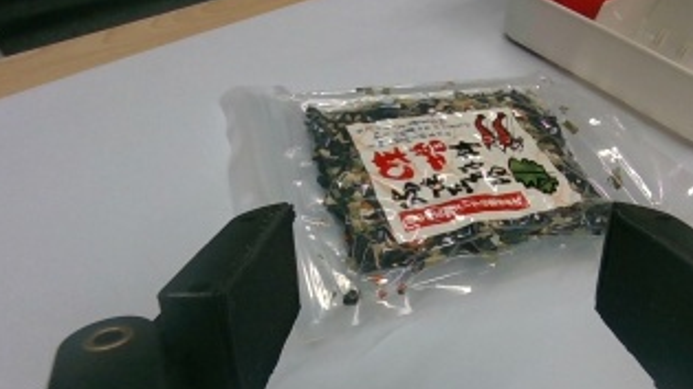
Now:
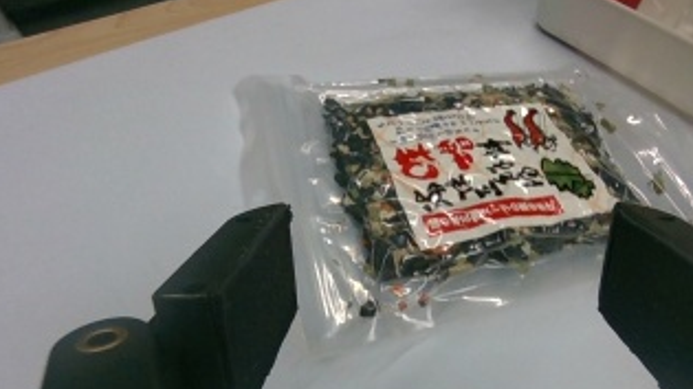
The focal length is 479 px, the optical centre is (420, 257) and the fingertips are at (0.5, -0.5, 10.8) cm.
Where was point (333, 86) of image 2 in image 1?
[314, 95]
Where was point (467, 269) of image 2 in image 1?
[441, 259]
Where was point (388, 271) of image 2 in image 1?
[368, 263]
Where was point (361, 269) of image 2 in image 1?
[344, 262]
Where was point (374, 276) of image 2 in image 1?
[355, 268]
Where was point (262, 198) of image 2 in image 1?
[250, 200]
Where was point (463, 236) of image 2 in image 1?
[437, 230]
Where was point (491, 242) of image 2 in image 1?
[463, 235]
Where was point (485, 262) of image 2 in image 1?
[457, 253]
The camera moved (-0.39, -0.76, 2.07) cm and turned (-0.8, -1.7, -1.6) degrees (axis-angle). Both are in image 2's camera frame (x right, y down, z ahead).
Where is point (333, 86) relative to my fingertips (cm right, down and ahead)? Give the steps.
Match in image 1: (314, 95)
Lens distortion: small
With the camera's turn undone = (314, 95) rotated by (0.8, 1.7, 1.6) degrees = (333, 86)
Shift in x = 333 - 333 = 0 px, too small to triangulate
Depth ~ 30.4 cm
Right of the camera = (x - centre x) * depth / focal length = (333 - 420) * 30.4 / 479 = -5.5 cm
Down from the camera = (y - centre y) * depth / focal length = (86 - 257) * 30.4 / 479 = -10.9 cm
From the fingertips = (right, down, depth) - fingertips = (-5.5, -10.9, 30.4) - (0.5, -0.5, 10.8) = (-6.0, -10.4, 19.6) cm
Is that point where the fingertips would close? no
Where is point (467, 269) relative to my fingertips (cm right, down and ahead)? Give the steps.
Match in image 1: (441, 259)
Lens distortion: small
With the camera's turn undone = (441, 259) rotated by (0.8, 1.7, 1.6) degrees = (455, 253)
Shift in y = 253 - 269 = -16 px
Pixels from centre = 253 - 257 = -4 px
Depth = (focal length * move down - pixels from centre * move ahead) / shift = (479 * (-0.76) - (-4) * 2.07) / (-16) = (-364.04 - (-8.28)) / (-16) = -355.76 / (-16) = 22.2 cm
Right of the camera = (x - centre x) * depth / focal length = (467 - 420) * 22.2 / 479 = 2.2 cm
Down from the camera = (y - centre y) * depth / focal length = (269 - 257) * 22.2 / 479 = 0.6 cm
From the fingertips = (right, down, depth) - fingertips = (2.2, 0.6, 22.2) - (0.5, -0.5, 10.8) = (1.7, 1.1, 11.4) cm
Is that point where the fingertips would close? no
